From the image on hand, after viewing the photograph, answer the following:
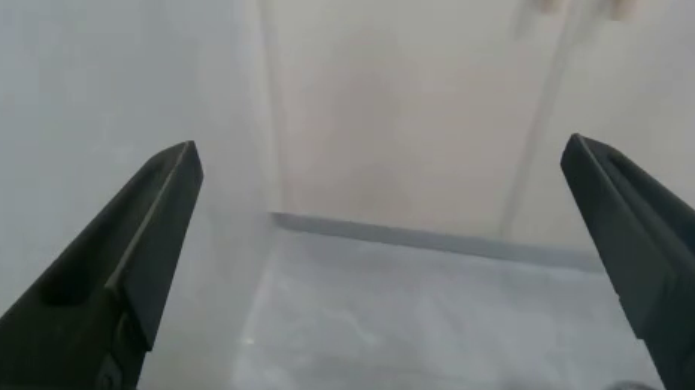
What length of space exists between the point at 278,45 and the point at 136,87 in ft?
0.896

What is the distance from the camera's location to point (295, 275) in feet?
3.226

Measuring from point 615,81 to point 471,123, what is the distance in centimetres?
20.1

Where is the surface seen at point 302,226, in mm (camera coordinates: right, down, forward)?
(-90, 64, 1012)

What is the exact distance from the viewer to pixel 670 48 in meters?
0.617

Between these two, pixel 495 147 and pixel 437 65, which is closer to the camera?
pixel 437 65

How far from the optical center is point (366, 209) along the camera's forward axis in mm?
906

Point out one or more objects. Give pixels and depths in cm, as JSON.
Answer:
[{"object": "floor", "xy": [410, 335], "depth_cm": 91.4}]

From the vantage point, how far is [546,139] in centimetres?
74.3

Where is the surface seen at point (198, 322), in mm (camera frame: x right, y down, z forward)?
(-211, 180, 703)

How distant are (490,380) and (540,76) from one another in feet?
1.704

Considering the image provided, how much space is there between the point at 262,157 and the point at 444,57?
34.3cm

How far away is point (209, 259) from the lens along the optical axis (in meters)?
0.709

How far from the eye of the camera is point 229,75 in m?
0.659

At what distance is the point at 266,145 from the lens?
82.0 centimetres

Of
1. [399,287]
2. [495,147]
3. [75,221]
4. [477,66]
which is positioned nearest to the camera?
[75,221]

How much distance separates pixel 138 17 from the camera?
0.453m
